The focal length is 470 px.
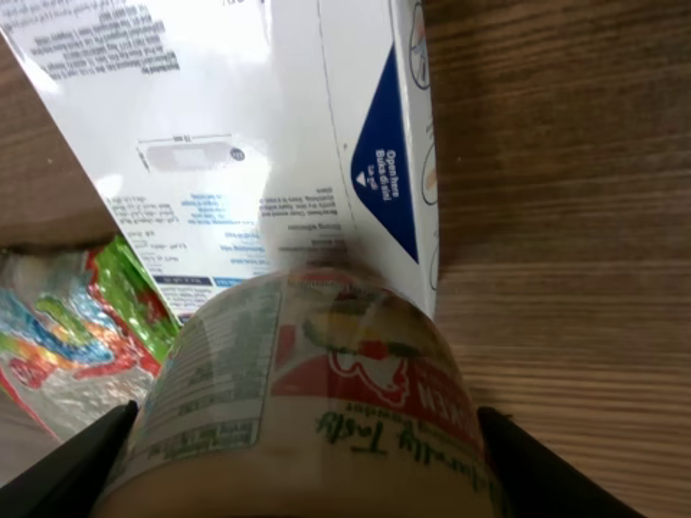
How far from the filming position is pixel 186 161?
103 millimetres

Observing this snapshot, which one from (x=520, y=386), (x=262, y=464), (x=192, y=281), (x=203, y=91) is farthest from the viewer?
(x=520, y=386)

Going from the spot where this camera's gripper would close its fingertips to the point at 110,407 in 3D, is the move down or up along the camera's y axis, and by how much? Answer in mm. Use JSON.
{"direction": "down", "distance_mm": 27}

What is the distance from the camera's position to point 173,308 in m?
0.143

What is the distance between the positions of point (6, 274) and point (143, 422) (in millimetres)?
139

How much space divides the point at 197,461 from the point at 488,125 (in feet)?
0.294

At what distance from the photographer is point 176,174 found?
106 millimetres

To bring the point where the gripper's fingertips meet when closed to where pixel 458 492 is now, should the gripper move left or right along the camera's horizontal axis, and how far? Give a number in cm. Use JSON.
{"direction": "right", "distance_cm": 2.3}

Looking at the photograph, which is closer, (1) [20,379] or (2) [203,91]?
(2) [203,91]

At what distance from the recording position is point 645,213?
11.3 cm

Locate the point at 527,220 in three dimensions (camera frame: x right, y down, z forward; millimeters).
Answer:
(45, -10, 121)

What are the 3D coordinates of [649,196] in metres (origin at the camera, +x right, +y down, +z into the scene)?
(0.068, -0.014, 0.110)

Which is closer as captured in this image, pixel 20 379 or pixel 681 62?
pixel 681 62

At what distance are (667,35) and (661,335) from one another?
0.276ft

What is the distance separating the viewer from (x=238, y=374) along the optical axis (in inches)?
2.73

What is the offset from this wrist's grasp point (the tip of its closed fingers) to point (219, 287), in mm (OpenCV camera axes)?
(-28, -26, 36)

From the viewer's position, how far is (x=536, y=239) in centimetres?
12.4

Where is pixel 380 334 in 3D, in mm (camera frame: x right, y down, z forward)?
(6, 13, 79)

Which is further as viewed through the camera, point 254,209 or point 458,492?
point 254,209

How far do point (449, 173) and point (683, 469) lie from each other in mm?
149

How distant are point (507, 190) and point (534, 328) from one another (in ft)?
0.168

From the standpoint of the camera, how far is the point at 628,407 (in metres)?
0.162

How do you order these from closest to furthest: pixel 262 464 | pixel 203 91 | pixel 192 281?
pixel 262 464, pixel 203 91, pixel 192 281

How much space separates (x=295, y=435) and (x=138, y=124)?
3.00 inches

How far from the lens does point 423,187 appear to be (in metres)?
0.101

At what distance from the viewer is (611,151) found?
10.5cm

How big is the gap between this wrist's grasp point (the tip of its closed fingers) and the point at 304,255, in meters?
0.040
